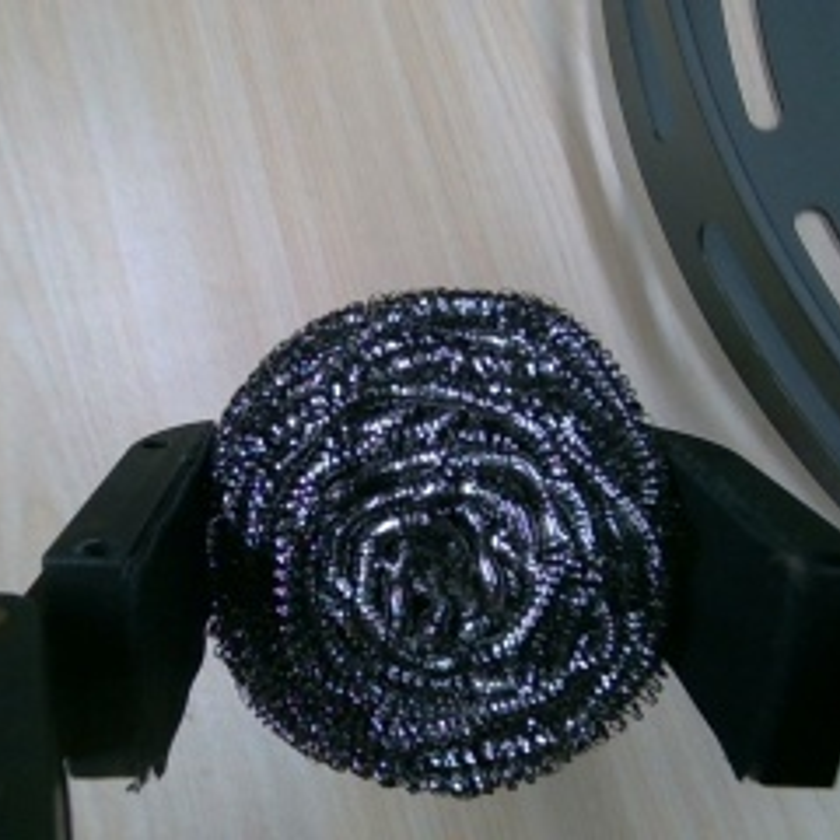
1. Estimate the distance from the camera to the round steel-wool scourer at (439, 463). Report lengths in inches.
2.7 inches
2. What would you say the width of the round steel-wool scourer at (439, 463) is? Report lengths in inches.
1.7 inches
